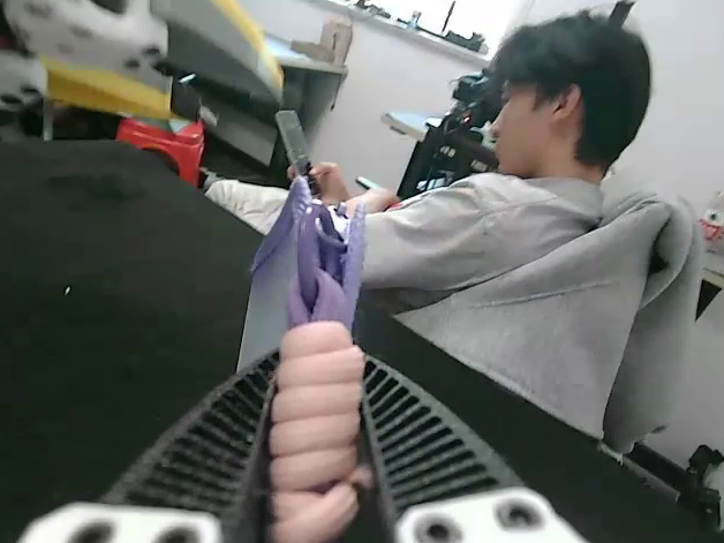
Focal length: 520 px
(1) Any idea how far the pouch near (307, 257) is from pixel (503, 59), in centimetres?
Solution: 69cm.
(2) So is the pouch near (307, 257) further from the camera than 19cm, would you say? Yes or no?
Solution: No.
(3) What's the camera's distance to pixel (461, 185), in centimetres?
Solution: 68cm.
